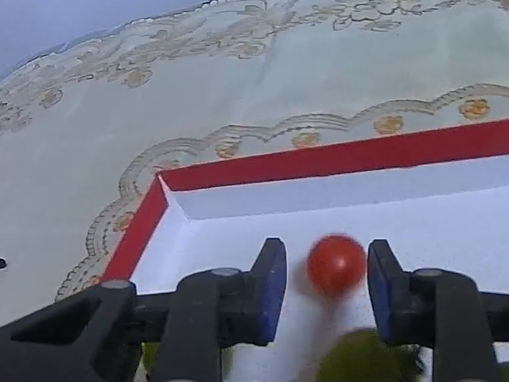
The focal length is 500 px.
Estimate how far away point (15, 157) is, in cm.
40.6
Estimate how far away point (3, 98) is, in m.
0.556
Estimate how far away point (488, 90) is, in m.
0.301
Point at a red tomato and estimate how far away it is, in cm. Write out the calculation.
Pixel: (335, 259)
Edge pixels: (336, 234), (336, 296)
Span in the image = 296 - 234 = 62 px
Real span ~ 2.5 cm
Depth = focal length * real span / span in the image = 500 * 2.5 / 62 = 20.2 cm
